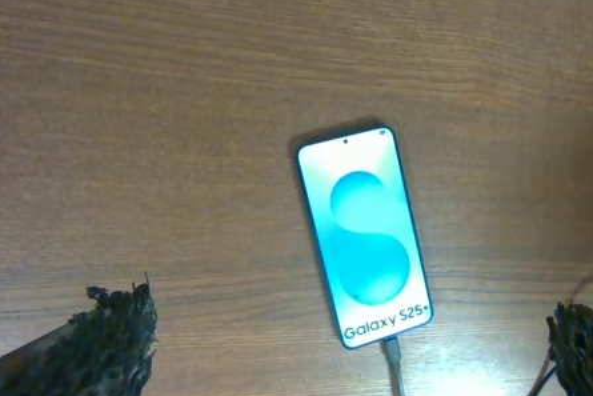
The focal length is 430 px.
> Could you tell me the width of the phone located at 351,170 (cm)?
about 7.3 cm
